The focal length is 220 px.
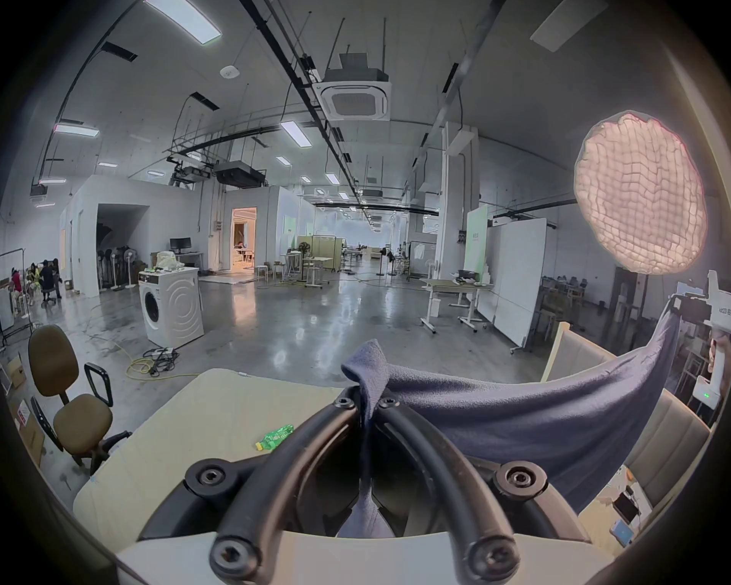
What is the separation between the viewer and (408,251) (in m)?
7.131

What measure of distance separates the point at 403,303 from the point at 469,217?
2.367m

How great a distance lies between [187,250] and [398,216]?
7379 mm

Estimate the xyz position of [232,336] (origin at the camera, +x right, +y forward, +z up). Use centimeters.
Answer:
(-171.7, 243.8, -56.6)

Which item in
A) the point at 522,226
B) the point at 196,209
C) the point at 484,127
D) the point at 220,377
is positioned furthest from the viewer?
the point at 196,209

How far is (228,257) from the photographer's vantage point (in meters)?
6.423

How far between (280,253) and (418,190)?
5.108 m

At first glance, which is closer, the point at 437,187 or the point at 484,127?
the point at 484,127

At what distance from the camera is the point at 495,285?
11.211ft

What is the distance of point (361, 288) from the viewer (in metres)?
5.753

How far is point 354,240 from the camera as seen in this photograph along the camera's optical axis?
7348 millimetres

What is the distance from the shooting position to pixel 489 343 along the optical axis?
2.731 meters

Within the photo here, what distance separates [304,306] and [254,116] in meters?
5.368

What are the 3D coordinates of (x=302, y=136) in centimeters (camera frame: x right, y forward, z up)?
(-129.1, 361.5, 320.7)

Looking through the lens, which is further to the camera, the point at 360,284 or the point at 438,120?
the point at 360,284

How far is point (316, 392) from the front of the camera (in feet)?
3.124

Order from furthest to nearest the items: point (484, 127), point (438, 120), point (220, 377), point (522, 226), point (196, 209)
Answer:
1. point (196, 209)
2. point (484, 127)
3. point (438, 120)
4. point (522, 226)
5. point (220, 377)

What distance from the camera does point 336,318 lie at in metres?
3.470

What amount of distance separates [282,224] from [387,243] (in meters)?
3.613

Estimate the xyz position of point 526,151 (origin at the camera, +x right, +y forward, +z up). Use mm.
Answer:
(5323, 4901, 4674)

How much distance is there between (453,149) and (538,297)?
140.89 inches

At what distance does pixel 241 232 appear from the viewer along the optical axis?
6.614 meters

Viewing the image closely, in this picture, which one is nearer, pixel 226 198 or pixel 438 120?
pixel 438 120
